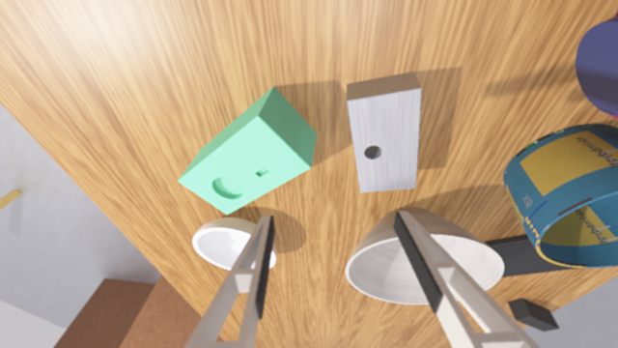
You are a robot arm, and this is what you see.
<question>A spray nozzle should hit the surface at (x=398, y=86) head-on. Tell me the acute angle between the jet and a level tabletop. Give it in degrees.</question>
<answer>0</answer>
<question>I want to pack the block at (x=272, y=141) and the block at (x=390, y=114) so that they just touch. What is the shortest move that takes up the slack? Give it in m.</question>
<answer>0.027</answer>
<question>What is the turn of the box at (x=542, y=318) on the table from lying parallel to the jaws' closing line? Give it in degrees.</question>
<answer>29</answer>
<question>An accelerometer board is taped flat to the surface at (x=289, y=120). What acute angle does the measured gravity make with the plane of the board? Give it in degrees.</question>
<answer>0</answer>
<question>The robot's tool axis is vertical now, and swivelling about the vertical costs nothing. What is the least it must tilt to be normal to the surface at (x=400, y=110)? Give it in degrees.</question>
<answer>0</answer>
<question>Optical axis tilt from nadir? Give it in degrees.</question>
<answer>43</answer>
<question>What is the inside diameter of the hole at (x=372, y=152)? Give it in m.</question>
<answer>0.012</answer>
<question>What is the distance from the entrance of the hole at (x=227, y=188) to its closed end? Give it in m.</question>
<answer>0.005</answer>
